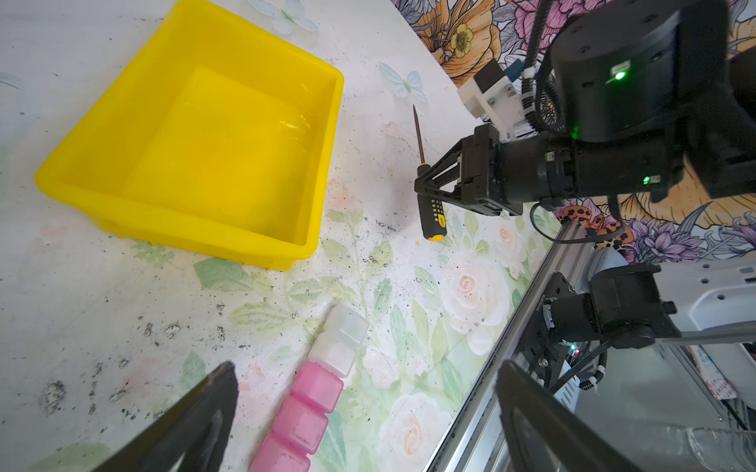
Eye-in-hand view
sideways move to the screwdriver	70 mm to the right
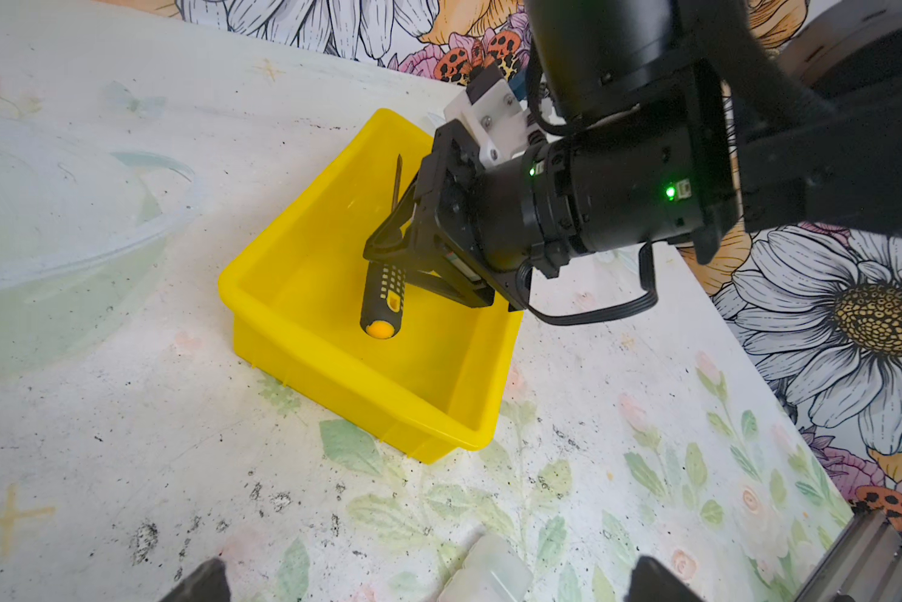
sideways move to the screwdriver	36 mm to the left
